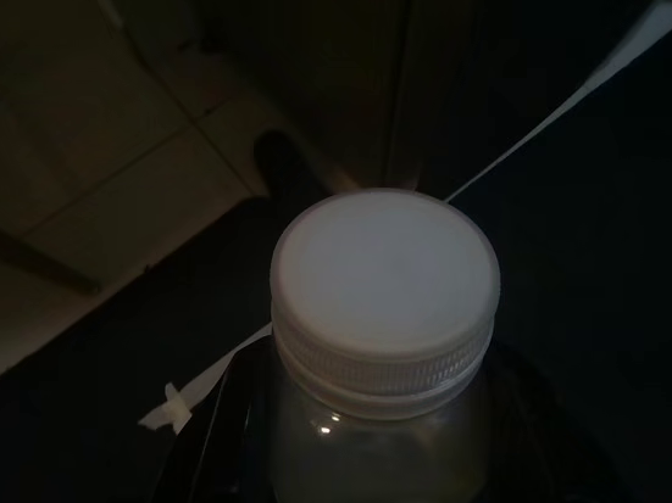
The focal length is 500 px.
**Question:** Taking 100mm as the threshold, is pixel column 481, row 235 beyond it from the camera? Yes or no?
**Answer:** No

**Question:** Does pixel column 405, row 116 fall at a range of less than 600mm from the camera? Yes or no?
**Answer:** Yes

**Question:** Need depth of pixel column 281, row 323 from the camera. (in millimeters)
**Answer:** About 77mm

**Question:** How far do you reckon pixel column 437, row 450 is from pixel column 481, row 235 in millimeters?
**Answer:** About 37mm

**Question:** From the camera's viewpoint, is pixel column 382, row 165 closer in than pixel column 437, row 450? Yes or no?
**Answer:** No

**Question:** Please tell me the depth of pixel column 311, row 314 as seen from the camera. (in millimeters)
**Answer:** About 72mm

**Question:** How far away does pixel column 238, row 462 sit from the point where this was shot in millimeters?
**Answer:** About 70mm

